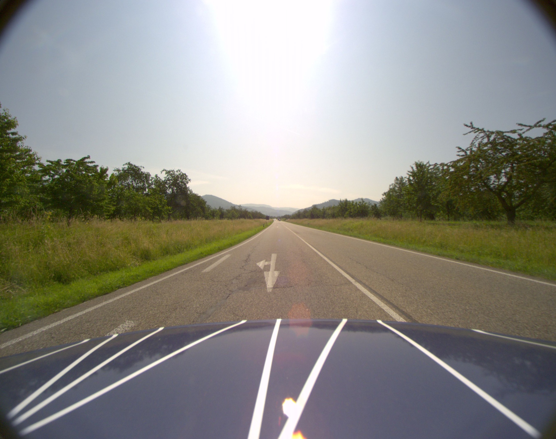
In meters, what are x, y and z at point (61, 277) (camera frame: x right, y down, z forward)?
(-5.93, 1.52, 5.32)

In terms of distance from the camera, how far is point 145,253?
8.06 meters

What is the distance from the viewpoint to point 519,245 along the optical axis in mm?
7946

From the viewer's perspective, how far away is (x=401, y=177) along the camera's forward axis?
48602mm

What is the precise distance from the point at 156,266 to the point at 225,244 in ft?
17.9

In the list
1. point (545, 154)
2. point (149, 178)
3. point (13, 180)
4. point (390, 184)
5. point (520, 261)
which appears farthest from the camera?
point (390, 184)

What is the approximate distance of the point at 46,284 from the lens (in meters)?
5.05

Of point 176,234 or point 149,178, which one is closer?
point 176,234

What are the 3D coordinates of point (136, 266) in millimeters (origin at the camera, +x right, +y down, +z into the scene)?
(-5318, 1653, 7276)

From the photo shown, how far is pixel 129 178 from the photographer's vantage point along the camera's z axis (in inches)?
1511

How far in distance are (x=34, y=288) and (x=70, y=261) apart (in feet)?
3.65

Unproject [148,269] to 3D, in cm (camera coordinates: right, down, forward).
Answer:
(-459, 167, 689)

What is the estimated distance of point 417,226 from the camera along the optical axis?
14609 mm

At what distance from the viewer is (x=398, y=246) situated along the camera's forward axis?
10890 mm

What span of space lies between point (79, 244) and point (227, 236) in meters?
12.3

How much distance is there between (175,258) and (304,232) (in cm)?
1647

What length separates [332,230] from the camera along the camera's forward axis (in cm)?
2517

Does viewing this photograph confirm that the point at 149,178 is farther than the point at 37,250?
Yes

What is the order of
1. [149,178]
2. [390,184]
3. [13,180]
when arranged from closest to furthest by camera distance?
1. [13,180]
2. [149,178]
3. [390,184]

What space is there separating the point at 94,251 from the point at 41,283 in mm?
1589

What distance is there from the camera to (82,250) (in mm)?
6311

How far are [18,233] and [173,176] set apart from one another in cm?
3261
